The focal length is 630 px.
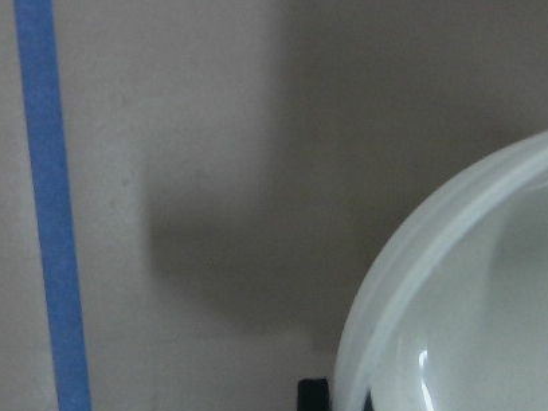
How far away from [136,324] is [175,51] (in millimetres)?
87

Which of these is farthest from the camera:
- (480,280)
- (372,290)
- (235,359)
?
(235,359)

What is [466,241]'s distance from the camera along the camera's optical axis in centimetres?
18.3

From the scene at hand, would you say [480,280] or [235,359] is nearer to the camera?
[480,280]

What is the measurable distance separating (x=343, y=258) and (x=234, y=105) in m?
0.060

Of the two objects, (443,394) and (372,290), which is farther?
(443,394)

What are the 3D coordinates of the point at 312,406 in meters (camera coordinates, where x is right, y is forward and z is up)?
(0.008, 0.138, -0.044)

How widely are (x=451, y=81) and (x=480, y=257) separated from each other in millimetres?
54

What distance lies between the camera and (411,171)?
0.644 ft

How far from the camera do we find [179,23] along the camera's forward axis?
0.180 meters

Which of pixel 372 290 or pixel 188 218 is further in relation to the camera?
pixel 188 218

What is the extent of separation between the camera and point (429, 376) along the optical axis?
192mm

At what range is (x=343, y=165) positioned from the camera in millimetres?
194

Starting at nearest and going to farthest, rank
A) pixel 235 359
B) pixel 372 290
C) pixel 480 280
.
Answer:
pixel 372 290 < pixel 480 280 < pixel 235 359

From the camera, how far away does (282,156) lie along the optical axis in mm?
192

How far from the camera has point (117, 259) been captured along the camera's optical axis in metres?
0.198

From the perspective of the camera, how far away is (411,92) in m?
0.188

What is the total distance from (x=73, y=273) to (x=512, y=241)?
0.135 meters

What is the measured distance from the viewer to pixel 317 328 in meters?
0.210

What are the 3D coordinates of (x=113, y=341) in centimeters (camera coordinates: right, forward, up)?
(-5.2, 20.6, -4.4)

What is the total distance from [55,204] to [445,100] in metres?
0.123

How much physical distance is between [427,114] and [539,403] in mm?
98

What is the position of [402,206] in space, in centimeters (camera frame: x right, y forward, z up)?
(4.1, 20.0, 0.0)
